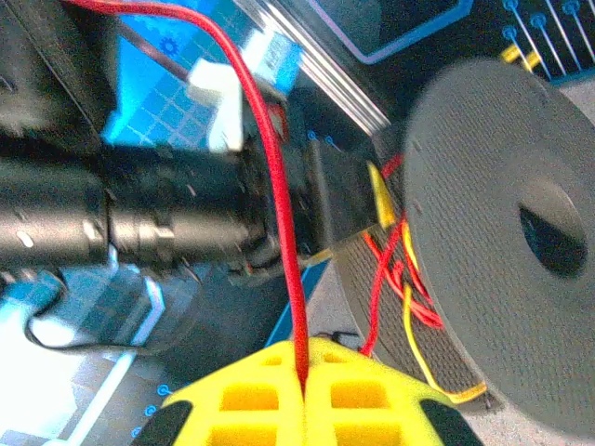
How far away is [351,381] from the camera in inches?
2.78

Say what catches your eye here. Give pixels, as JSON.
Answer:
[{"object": "thin red cable", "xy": [280, 195]}]

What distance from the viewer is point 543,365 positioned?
0.511 feet

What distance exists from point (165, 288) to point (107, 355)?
0.13 metres

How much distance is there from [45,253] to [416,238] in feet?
0.47

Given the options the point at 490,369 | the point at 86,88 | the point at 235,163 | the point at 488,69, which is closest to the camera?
the point at 86,88

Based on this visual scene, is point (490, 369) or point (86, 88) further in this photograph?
point (490, 369)

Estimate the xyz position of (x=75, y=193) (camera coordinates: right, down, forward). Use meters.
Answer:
(-0.083, -0.012, 0.134)

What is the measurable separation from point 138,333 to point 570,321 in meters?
0.57

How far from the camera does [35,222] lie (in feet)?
0.42

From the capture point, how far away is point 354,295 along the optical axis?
20.6 centimetres

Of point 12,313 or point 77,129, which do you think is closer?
point 77,129

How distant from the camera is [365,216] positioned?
18.7 cm

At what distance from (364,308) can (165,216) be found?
0.12 metres

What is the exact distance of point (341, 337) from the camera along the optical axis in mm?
512

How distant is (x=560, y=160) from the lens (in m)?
0.20

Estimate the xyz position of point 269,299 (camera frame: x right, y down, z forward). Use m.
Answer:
(-0.056, 0.138, 0.692)

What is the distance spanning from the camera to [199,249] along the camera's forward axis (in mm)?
158
